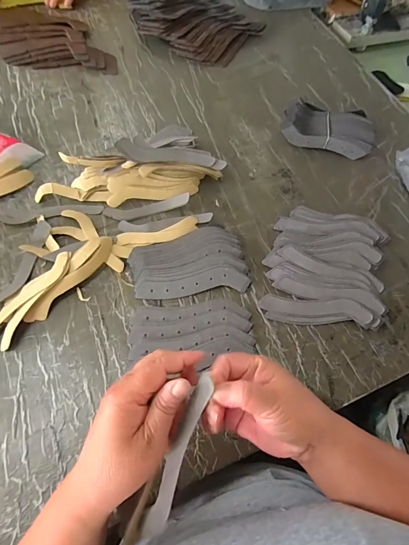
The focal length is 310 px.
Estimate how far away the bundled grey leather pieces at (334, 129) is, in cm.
61.2
